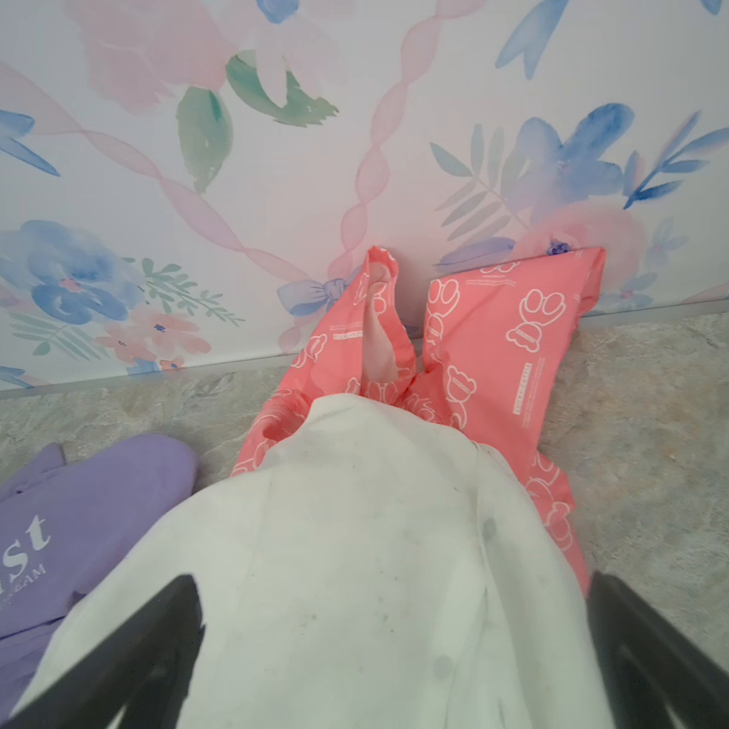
Can you tell me the distance from the gripper's fingers to the off-white cloth at (367,536)? A rough figure will do.
15 centimeters
